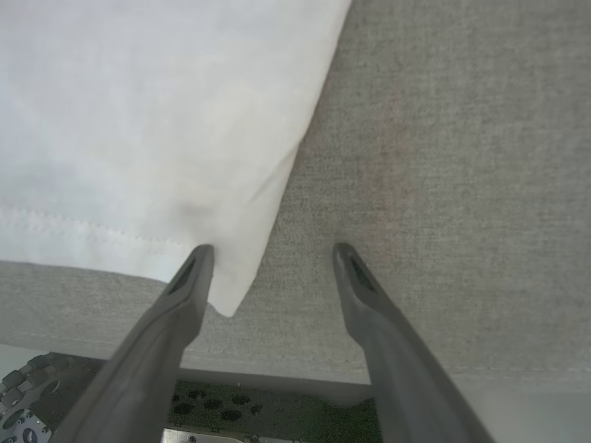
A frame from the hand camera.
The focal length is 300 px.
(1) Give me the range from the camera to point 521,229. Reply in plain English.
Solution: The camera sees point 521,229 at a depth of 3.5 inches.
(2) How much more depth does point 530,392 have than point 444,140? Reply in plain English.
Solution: Behind point 444,140, at a greater camera distance, sits point 530,392, by 1.3 inches.
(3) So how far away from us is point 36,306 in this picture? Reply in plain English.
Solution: Relative to the camera, point 36,306 sits at a depth of 5.2 inches.
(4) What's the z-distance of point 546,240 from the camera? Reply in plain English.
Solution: The image puts point 546,240 at a depth of 3.5 inches.
